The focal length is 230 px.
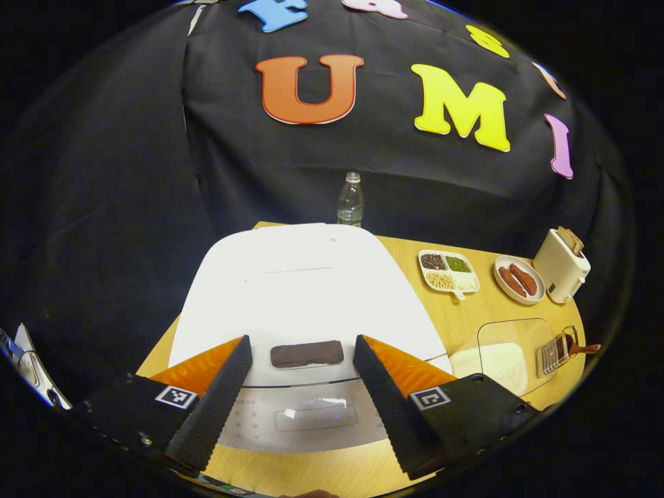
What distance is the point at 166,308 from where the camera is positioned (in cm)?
61.9

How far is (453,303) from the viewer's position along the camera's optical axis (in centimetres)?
40.9

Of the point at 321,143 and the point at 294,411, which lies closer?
the point at 294,411

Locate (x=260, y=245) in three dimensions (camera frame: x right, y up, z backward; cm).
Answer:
(-9.5, 0.5, -28.3)

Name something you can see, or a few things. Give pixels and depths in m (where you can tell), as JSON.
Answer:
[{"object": "toaster", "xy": [561, 265]}, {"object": "water bottle", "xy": [351, 200]}, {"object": "wire chopstick holder", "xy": [553, 348]}, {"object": "table", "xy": [456, 319], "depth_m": 0.370}, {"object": "wooden spoon", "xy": [588, 348]}, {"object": "white rice cooker", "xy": [300, 290]}]

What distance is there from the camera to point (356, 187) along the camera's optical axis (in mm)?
446

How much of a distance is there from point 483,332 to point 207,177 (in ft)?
2.880

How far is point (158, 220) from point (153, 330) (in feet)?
1.558

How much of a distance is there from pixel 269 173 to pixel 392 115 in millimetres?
410

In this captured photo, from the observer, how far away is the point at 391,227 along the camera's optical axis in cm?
69.9

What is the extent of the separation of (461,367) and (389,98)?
0.705 m

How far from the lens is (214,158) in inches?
22.81

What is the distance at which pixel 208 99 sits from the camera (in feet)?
1.430

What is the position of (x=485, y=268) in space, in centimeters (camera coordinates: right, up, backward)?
(43.0, -5.7, -50.4)

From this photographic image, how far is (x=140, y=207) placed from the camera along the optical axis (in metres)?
0.453

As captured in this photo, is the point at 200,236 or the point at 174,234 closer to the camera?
the point at 174,234

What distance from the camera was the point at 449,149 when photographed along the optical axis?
521 mm

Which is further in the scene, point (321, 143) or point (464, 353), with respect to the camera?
point (321, 143)
